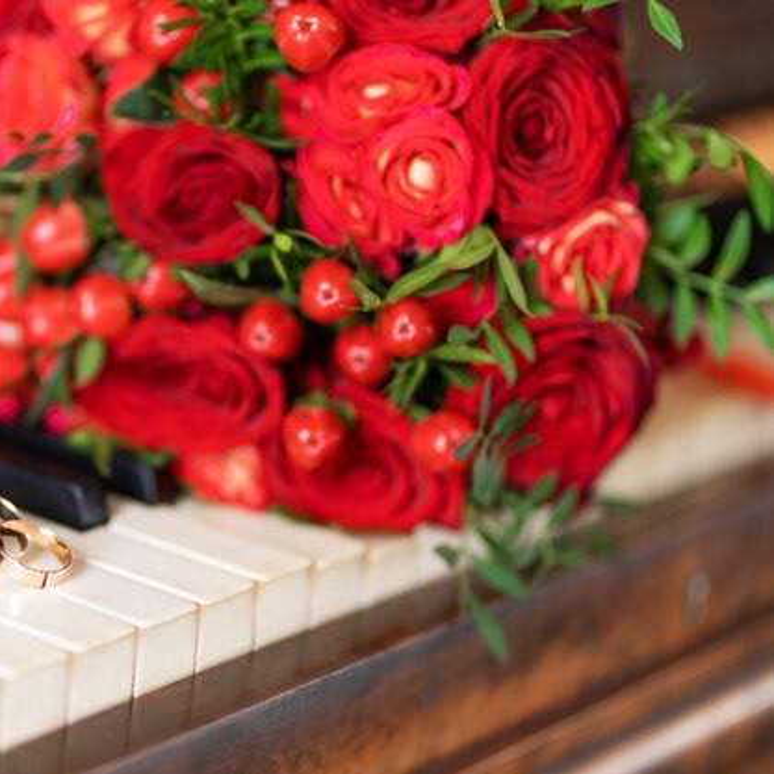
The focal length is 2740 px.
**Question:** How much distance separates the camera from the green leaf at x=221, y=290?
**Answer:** The z-distance from the camera to the green leaf at x=221, y=290 is 74.0 cm.

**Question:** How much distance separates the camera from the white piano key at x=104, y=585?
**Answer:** The z-distance from the camera to the white piano key at x=104, y=585 is 70.2 cm.

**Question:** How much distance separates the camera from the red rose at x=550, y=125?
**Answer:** The z-distance from the camera to the red rose at x=550, y=125 is 70.8 cm.

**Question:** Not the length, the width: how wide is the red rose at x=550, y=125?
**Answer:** The red rose at x=550, y=125 is roughly 5.5 cm across.

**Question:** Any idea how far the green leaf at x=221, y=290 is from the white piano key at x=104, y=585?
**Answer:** The estimated distance from the white piano key at x=104, y=585 to the green leaf at x=221, y=290 is 9.1 cm.

